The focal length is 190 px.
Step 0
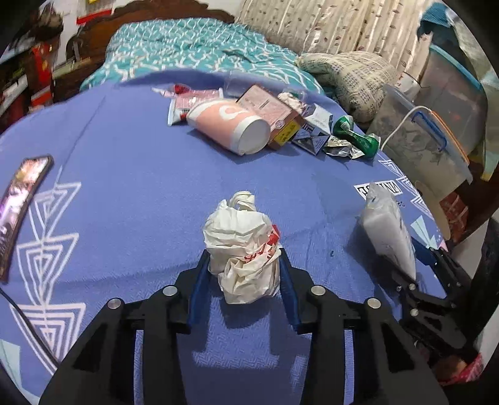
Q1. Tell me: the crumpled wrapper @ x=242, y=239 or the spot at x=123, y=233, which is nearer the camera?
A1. crumpled wrapper @ x=242, y=239

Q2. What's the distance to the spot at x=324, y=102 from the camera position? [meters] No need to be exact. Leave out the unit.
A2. 0.47

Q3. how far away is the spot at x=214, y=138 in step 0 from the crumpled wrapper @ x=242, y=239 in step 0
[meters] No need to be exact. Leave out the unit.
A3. 0.15

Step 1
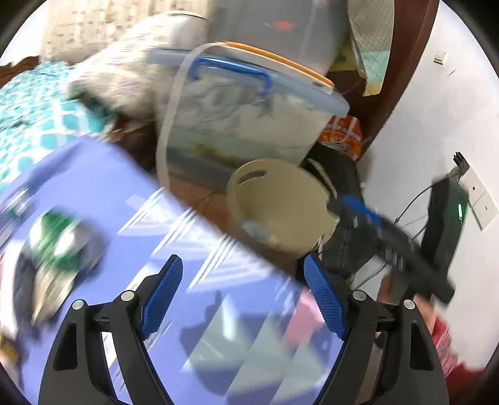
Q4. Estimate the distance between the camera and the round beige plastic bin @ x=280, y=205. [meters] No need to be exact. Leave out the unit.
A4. 0.45

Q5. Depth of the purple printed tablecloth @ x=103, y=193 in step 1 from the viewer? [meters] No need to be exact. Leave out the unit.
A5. 0.24

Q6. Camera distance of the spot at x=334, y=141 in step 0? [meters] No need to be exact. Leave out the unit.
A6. 0.30

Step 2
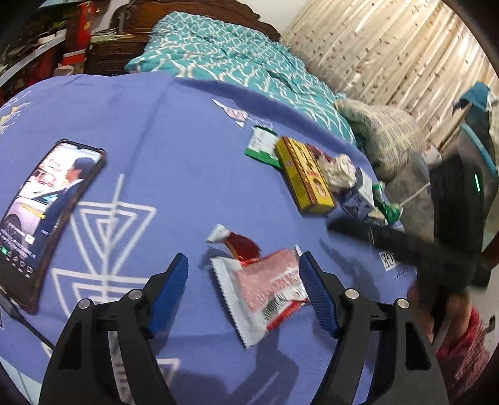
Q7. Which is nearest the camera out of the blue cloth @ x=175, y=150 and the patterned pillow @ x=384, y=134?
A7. blue cloth

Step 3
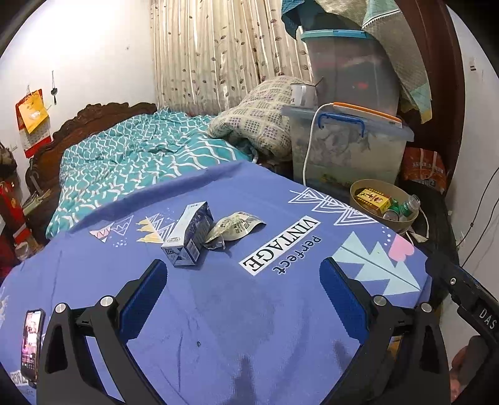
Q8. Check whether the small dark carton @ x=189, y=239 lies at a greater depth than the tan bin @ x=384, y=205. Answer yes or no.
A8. no

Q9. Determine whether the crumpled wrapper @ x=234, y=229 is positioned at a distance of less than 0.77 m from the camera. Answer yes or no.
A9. yes

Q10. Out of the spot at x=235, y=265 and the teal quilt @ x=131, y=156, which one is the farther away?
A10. teal quilt @ x=131, y=156

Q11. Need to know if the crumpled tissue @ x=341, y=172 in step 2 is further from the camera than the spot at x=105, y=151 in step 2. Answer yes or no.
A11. yes

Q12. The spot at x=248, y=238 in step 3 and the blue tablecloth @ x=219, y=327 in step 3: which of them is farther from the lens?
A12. spot at x=248, y=238 in step 3

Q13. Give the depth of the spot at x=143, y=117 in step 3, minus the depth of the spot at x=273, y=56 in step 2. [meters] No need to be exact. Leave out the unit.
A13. 0.51

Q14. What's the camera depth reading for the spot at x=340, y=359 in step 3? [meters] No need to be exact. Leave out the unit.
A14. 0.14

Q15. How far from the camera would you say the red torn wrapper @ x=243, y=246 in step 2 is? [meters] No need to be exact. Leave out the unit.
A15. 0.15

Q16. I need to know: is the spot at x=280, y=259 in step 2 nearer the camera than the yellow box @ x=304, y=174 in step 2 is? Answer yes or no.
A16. yes

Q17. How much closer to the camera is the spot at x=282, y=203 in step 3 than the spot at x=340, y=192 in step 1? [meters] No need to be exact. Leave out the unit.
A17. 0.27

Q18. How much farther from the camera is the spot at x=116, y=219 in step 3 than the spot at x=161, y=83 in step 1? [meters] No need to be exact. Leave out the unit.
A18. 0.12

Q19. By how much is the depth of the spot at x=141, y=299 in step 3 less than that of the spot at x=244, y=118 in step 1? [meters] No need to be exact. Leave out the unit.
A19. 0.29

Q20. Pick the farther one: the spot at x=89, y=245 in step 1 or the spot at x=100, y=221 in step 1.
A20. spot at x=100, y=221 in step 1

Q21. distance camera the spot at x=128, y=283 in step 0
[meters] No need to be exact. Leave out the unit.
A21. 0.11

